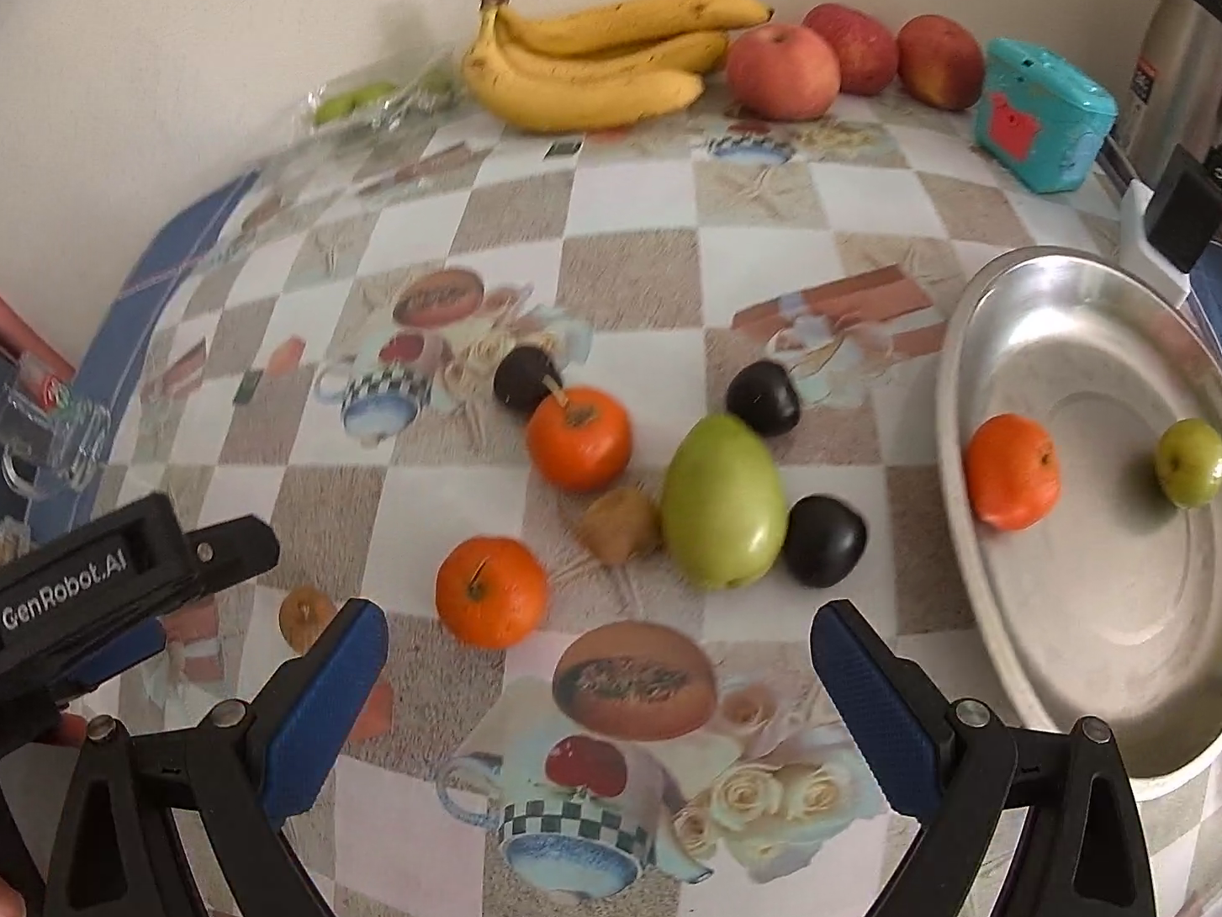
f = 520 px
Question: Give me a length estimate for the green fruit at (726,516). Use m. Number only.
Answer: 0.051

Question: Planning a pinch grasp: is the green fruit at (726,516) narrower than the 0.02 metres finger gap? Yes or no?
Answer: no

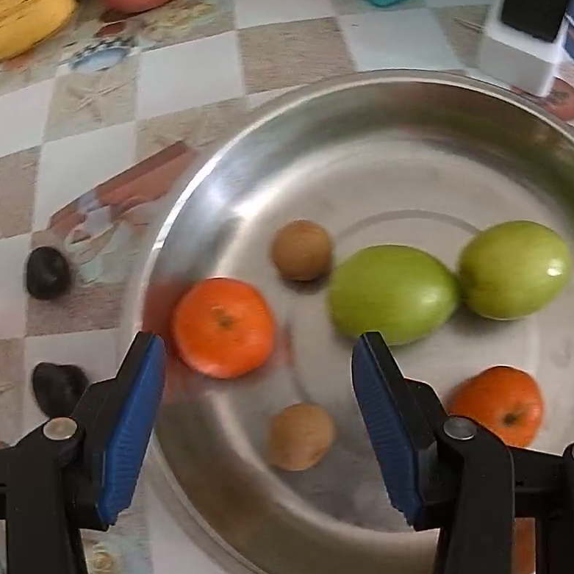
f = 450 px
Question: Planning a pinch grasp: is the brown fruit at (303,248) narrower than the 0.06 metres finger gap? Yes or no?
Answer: yes

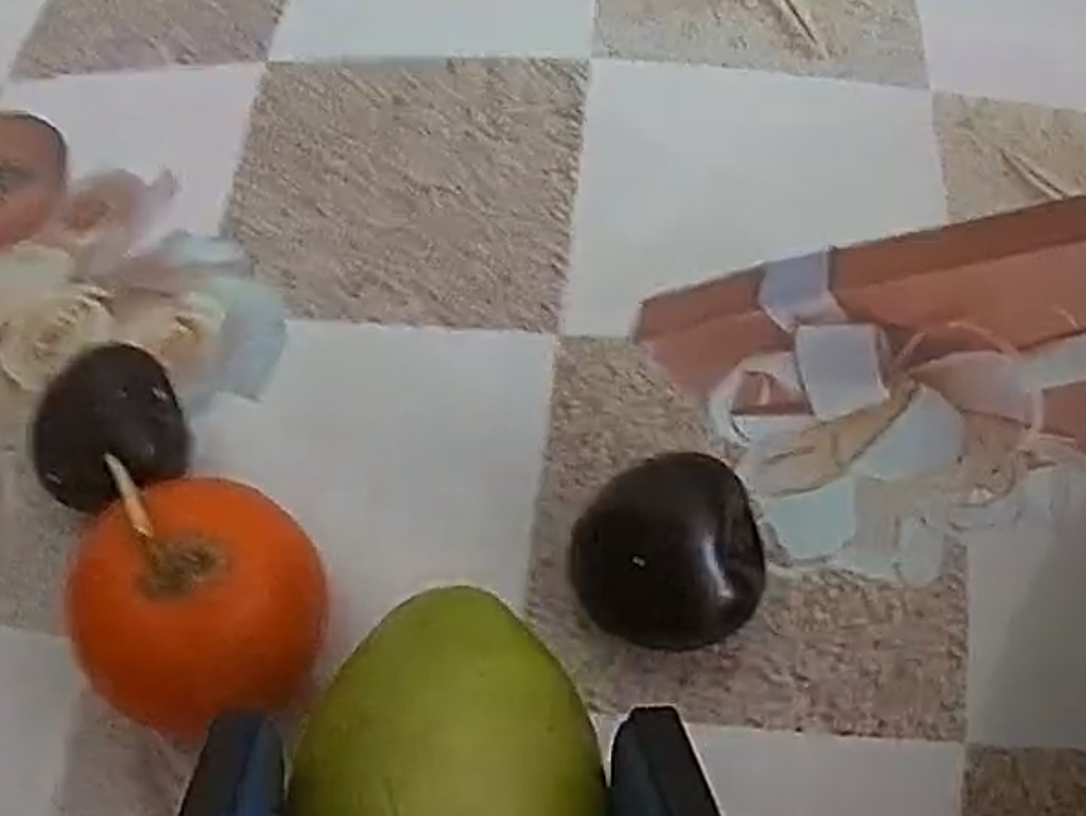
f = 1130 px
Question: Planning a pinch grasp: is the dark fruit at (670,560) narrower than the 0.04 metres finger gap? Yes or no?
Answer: yes

